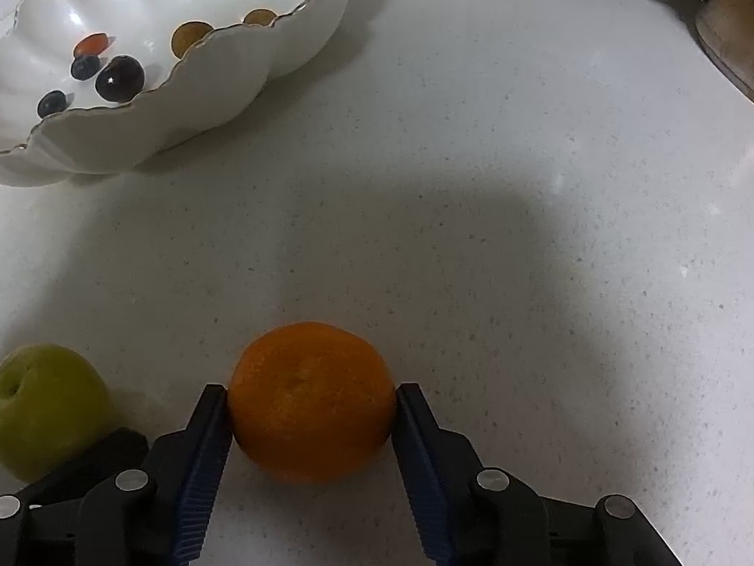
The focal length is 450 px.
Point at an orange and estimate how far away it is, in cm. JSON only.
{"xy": [310, 392], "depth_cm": 10.2}
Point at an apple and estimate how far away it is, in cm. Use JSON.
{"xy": [49, 405], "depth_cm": 10.9}
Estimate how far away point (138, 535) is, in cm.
6.5
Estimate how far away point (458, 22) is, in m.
0.230
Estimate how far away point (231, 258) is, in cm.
17.1
